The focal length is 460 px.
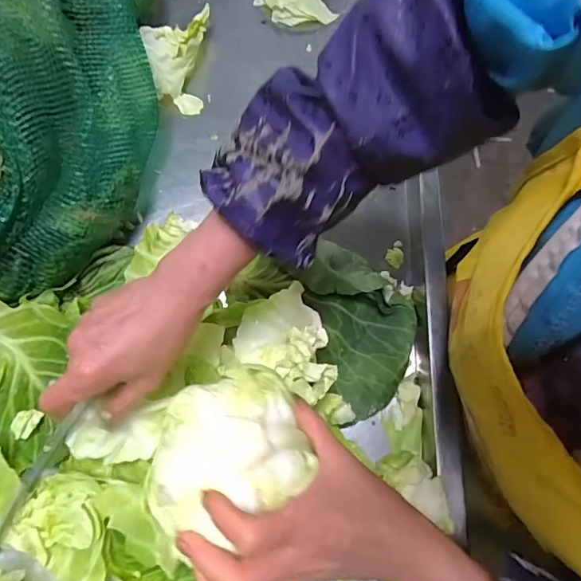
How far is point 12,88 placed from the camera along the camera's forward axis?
1.234 feet

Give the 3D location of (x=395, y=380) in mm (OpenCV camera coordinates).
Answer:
(97, 81, 433)

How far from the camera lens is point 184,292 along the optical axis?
29.6 centimetres

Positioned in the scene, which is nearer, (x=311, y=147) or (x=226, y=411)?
(x=311, y=147)

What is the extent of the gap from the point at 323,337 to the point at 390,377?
3.96 inches

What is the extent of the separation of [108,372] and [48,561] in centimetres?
19.4

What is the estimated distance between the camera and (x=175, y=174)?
50.9cm

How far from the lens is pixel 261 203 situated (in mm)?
257

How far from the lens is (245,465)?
0.30m

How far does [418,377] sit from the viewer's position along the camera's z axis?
44.5 cm

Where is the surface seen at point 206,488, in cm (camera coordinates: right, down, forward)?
(-5.3, 12.2, 29.7)

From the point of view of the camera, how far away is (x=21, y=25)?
1.233ft

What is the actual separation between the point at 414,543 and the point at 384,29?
299 millimetres

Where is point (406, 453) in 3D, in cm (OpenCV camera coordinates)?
(10.1, 13.9, 41.4)

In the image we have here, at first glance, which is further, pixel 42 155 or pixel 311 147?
pixel 42 155

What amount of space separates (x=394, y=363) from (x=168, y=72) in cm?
41.8

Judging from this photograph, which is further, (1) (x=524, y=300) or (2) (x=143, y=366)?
(2) (x=143, y=366)

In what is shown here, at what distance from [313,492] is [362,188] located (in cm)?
19.5

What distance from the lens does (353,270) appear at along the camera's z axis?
44.6cm

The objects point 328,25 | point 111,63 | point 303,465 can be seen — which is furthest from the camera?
point 328,25

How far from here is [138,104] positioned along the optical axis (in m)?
0.45

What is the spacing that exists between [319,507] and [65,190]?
32.9 centimetres

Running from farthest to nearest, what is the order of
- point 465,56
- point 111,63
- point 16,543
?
1. point 111,63
2. point 16,543
3. point 465,56
